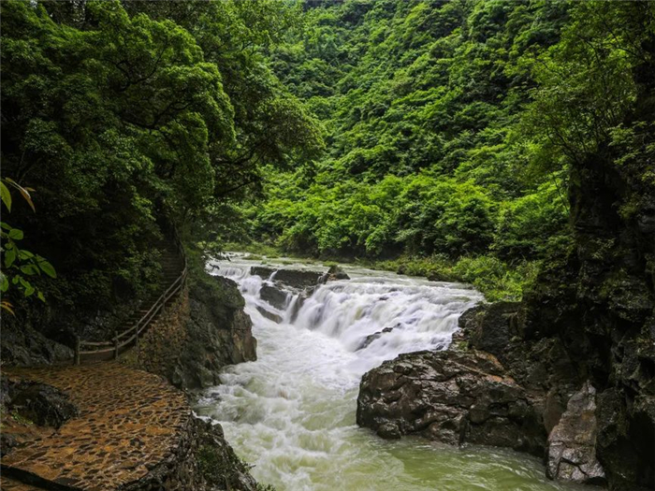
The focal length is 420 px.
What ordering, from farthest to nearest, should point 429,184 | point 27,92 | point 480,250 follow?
point 429,184 → point 480,250 → point 27,92

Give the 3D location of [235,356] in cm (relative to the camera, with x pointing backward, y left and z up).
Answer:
(-1363, 296, -357)

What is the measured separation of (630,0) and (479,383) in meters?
7.68

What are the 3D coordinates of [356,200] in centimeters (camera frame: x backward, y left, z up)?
(-2955, -205, 312)

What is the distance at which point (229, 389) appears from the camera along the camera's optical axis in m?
11.7

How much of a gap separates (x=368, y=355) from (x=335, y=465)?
545 centimetres

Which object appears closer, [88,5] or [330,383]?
[88,5]

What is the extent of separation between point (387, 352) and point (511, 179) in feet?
48.4

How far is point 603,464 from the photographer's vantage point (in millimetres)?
6695

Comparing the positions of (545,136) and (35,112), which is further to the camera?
(545,136)

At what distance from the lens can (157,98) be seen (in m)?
9.09

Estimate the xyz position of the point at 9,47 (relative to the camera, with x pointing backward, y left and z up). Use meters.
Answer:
(-6.58, 4.92, 3.07)

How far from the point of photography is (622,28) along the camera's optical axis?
7.70 metres

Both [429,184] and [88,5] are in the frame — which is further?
[429,184]

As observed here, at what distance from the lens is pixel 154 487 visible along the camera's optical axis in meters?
4.43

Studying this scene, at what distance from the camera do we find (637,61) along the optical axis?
304 inches

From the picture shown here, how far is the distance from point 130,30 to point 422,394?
934cm

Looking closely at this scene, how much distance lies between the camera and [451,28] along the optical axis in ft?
148

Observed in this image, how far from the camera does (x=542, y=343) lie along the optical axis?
30.0 feet

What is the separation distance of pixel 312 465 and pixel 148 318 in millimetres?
5483

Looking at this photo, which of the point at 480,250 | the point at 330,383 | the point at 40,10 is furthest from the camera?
the point at 480,250

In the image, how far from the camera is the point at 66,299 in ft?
30.1

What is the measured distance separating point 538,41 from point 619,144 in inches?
1039
